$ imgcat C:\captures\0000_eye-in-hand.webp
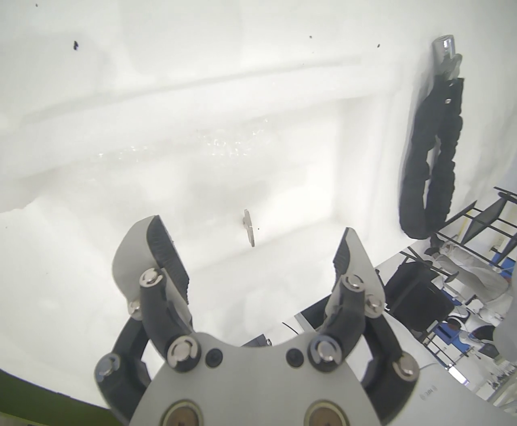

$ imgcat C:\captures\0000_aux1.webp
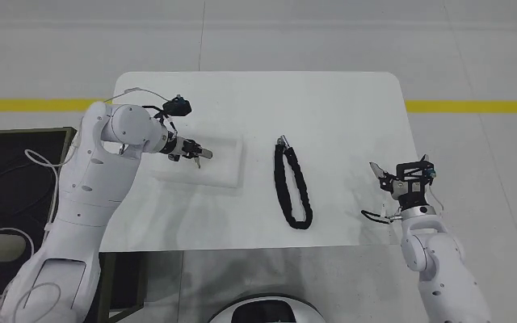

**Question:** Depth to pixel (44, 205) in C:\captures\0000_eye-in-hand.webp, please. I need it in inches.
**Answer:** 4.8

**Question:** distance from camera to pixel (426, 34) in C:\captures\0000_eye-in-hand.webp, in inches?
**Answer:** 6.6

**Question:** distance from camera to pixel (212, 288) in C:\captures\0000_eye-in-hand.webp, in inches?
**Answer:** 8.7

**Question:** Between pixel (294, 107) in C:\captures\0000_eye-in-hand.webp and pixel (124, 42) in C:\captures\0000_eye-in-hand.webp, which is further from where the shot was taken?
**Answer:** pixel (294, 107) in C:\captures\0000_eye-in-hand.webp

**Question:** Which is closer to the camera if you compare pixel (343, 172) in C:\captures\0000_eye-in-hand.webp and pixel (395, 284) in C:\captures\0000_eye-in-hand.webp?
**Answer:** pixel (343, 172) in C:\captures\0000_eye-in-hand.webp

